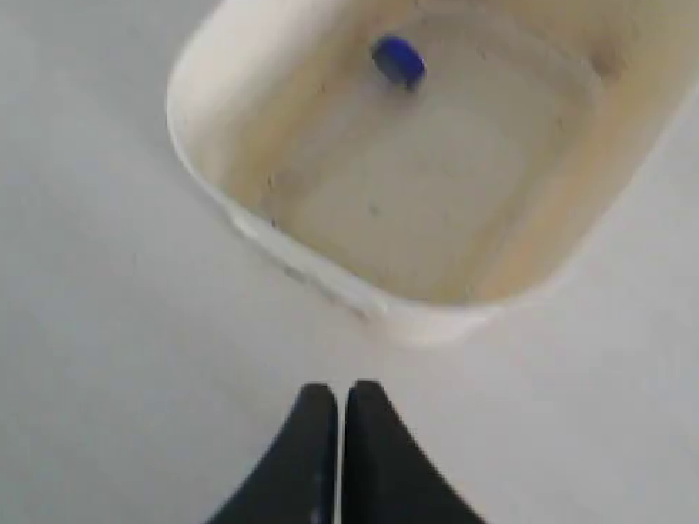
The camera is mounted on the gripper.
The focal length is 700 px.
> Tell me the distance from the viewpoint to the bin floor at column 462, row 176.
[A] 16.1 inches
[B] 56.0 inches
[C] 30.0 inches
A
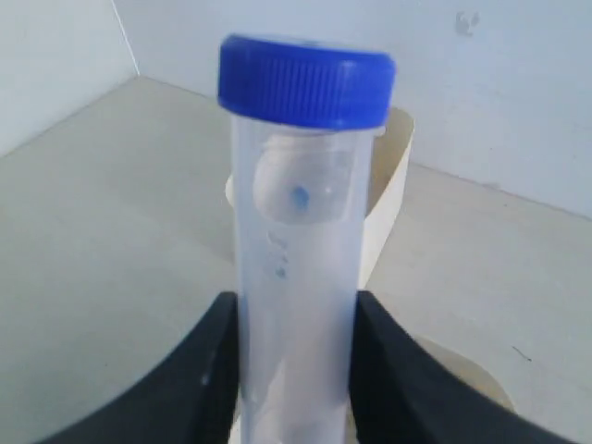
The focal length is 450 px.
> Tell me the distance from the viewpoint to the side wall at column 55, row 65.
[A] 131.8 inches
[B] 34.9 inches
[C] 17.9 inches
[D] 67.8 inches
B
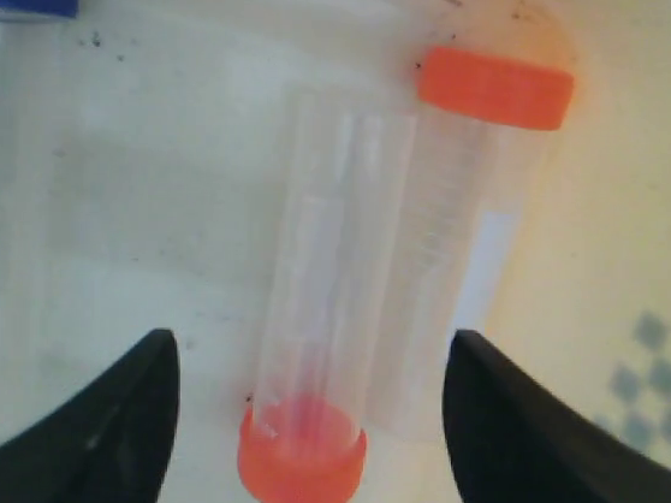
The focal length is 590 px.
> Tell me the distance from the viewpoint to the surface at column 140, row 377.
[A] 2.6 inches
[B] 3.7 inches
B
